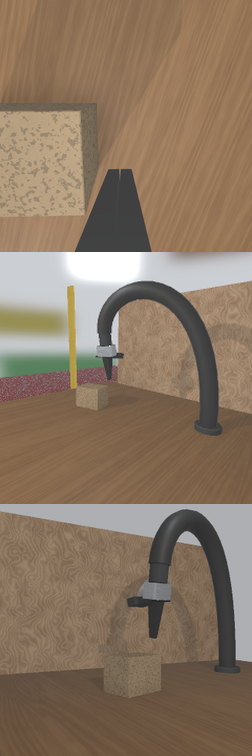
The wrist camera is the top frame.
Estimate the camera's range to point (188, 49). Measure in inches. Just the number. 8.2
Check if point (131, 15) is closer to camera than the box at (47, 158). no
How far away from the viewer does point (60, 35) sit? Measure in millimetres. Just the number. 200
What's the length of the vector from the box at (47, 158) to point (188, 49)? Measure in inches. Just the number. 7.6
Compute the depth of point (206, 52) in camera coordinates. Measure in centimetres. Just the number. 20.9
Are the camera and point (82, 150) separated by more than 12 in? no
